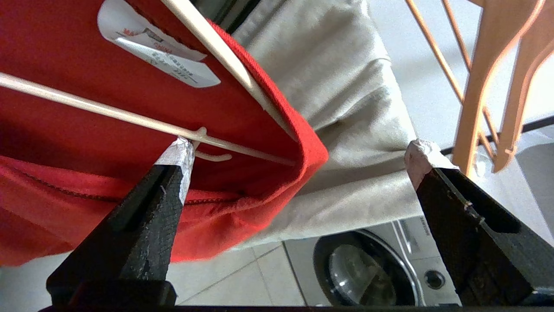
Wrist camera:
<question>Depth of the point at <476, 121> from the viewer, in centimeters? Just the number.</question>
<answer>25.7</answer>
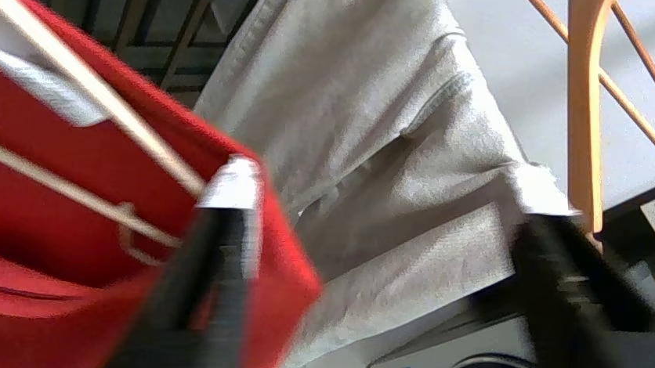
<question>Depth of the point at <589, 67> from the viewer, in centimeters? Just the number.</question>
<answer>30.4</answer>
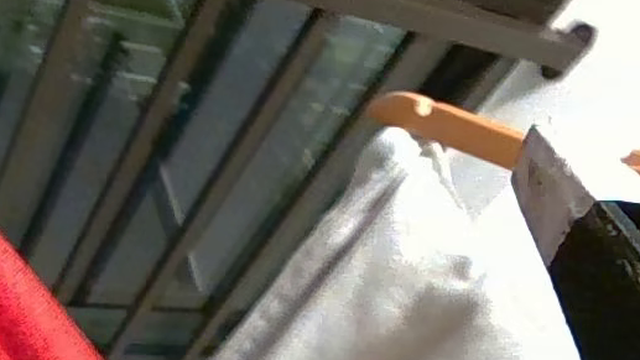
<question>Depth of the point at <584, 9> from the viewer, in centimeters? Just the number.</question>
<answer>103.0</answer>
